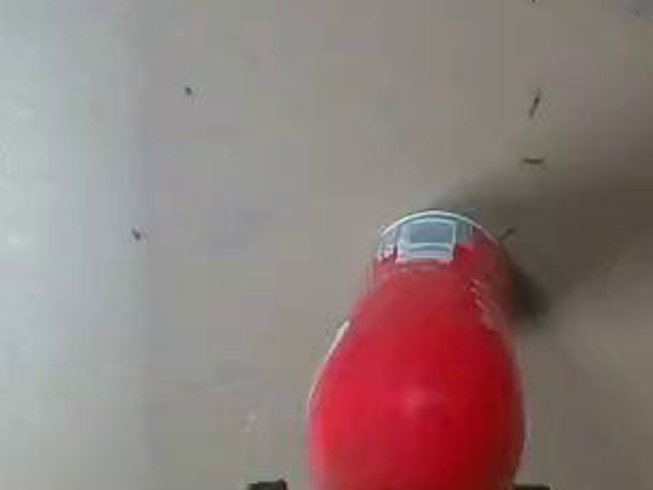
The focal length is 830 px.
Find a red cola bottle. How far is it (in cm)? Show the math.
Position in the image: (415, 407)
Endpoints: (313, 470), (510, 484)
Size in pixels = √((510 - 313)² + (484 - 470)²) = 197 px
Actual size ≈ 4.1 cm
Distance from the camera = focal length · actual size / size in pixels = 830 · 4.1 / 197 = 17.3 cm
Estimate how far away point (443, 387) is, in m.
0.176
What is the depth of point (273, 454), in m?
0.320
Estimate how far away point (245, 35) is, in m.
0.278
